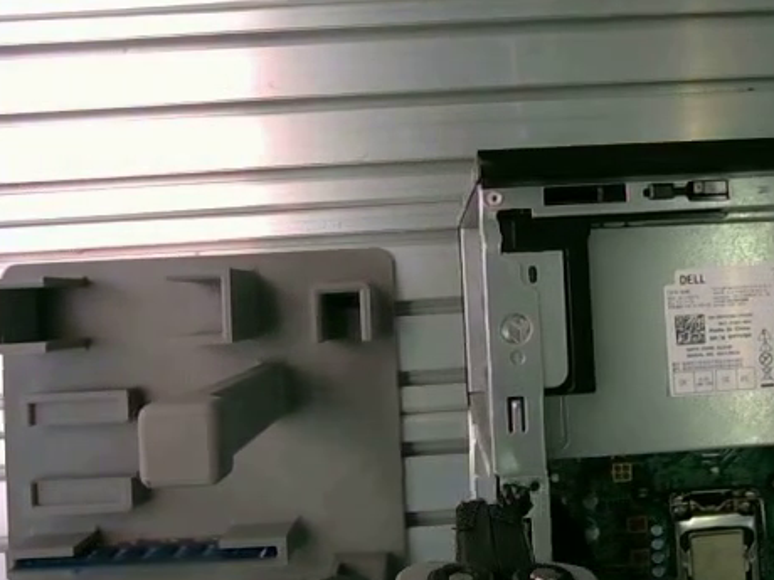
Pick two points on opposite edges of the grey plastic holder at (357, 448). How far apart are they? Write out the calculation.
Real span ~ 21.7 cm
Edge pixels: (5, 457), (399, 438)
Span in the image = sqrt((399 - 5)**2 + (457 - 438)**2) = 394 px
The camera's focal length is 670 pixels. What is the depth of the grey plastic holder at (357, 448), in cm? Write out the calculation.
Distance = focal length * real span / span in the image = 670 * 21.7 / 394 = 36.9 cm
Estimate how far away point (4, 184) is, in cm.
37.7
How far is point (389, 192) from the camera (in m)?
0.379
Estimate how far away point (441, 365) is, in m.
0.378
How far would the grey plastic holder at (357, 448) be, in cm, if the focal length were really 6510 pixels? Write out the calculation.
Distance = focal length * real span / span in the image = 6510 * 21.7 / 394 = 358.5 cm
